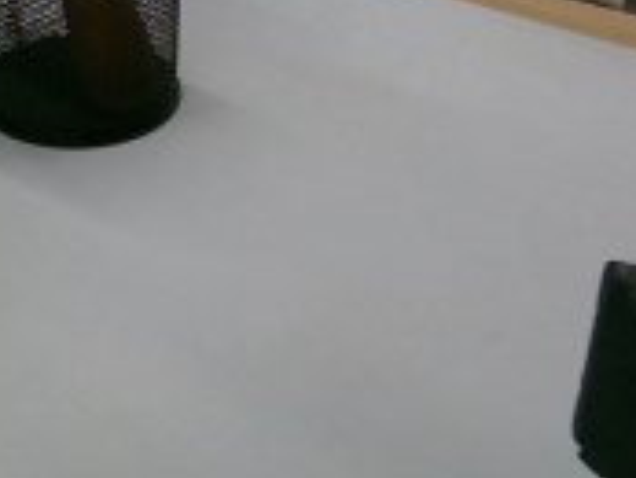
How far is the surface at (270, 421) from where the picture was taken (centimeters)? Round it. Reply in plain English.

The surface at (270, 421) has a depth from the camera of 21 cm.

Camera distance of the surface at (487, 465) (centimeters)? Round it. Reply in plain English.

The range from the camera to the surface at (487, 465) is 21 cm.

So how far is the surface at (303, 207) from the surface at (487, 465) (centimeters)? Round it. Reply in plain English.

Between the surface at (303, 207) and the surface at (487, 465), the distance is 11 cm.

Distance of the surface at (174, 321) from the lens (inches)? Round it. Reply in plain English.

Relative to the camera, the surface at (174, 321) sits at a depth of 9 in.

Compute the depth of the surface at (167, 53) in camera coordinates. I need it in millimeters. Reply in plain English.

The estimated depth of the surface at (167, 53) from the camera is 301 mm.

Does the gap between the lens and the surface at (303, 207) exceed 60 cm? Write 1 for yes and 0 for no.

0

